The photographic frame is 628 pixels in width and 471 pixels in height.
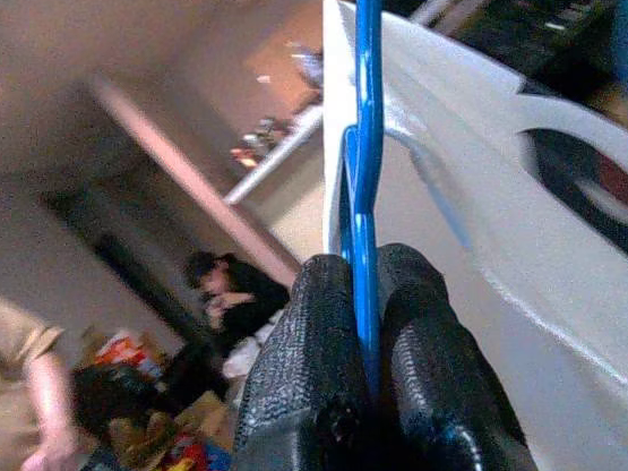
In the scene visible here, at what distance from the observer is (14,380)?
96.4cm

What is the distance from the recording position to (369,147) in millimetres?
82

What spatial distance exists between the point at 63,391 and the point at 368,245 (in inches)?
41.53

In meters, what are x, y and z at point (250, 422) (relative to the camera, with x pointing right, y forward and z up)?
(-0.008, 0.061, -0.025)

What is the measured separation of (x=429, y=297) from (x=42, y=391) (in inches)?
42.23

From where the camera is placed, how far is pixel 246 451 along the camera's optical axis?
60mm

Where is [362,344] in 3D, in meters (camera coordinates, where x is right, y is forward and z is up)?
(0.007, 0.070, -0.017)

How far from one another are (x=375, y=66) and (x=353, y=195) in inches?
0.98

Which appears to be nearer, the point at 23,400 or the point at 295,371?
the point at 295,371

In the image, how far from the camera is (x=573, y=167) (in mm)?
192

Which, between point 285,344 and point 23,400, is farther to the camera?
point 23,400

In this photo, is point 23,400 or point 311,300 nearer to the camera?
point 311,300

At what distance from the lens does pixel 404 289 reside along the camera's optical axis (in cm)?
7.6

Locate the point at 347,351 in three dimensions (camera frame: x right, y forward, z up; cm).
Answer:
(0.5, 6.3, -1.6)

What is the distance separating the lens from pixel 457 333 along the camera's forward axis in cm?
6.7

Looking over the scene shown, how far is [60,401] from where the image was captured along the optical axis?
917mm

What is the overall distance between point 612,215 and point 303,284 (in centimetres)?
16.5

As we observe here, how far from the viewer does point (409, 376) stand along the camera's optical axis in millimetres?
62

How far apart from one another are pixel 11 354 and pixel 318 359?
113.7 cm

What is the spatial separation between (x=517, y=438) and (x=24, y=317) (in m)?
1.186

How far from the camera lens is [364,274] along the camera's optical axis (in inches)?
2.95
